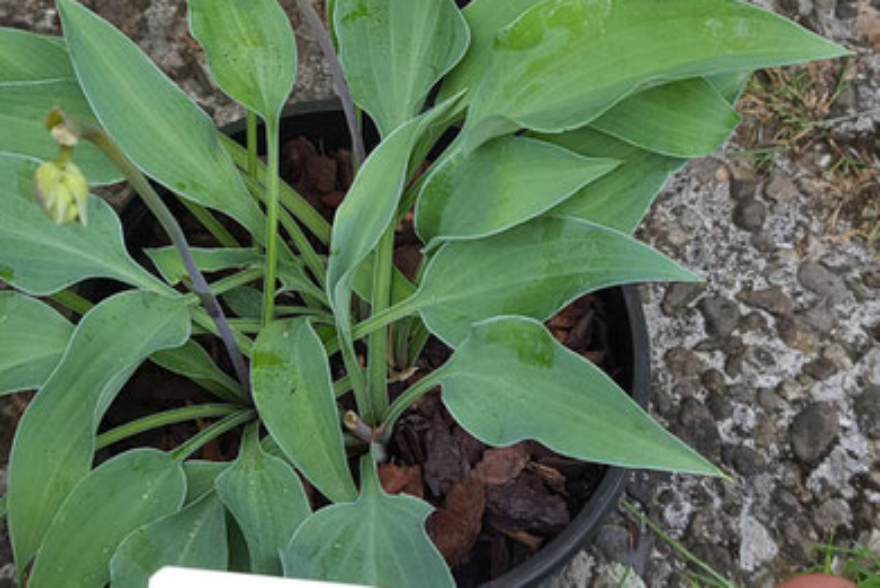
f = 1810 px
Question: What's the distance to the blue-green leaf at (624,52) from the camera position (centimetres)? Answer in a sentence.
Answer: In camera coordinates, the blue-green leaf at (624,52) has a depth of 66.7 cm.

